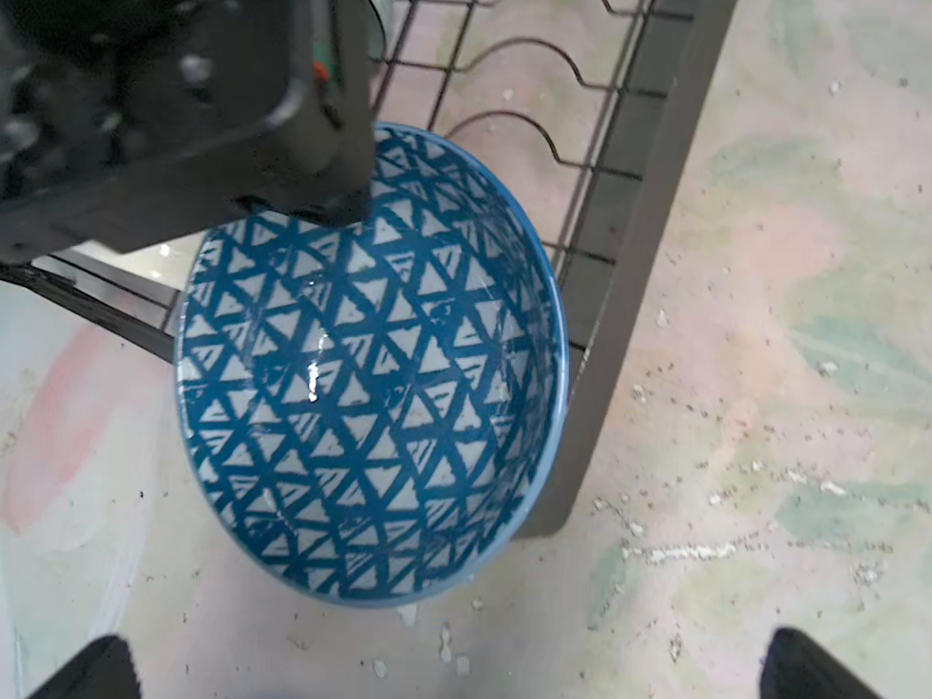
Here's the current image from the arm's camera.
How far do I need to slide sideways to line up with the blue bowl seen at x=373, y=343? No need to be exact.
2 cm to the left.
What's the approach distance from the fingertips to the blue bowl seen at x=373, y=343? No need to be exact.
10 cm.
